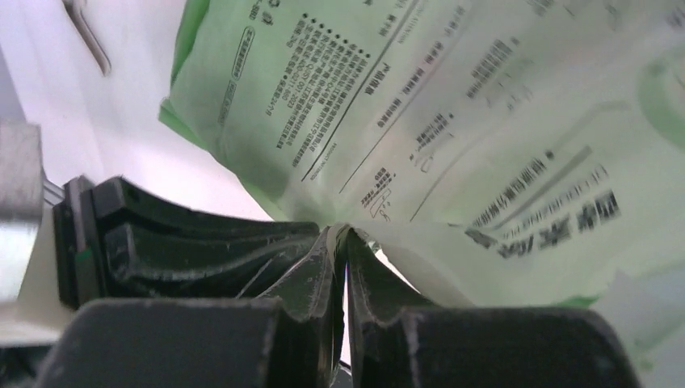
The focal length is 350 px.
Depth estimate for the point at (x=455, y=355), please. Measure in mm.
31

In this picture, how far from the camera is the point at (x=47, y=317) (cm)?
12

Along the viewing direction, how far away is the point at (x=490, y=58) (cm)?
15

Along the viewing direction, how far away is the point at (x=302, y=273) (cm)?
9

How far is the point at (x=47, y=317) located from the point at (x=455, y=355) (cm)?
14

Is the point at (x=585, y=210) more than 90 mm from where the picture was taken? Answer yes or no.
Yes.

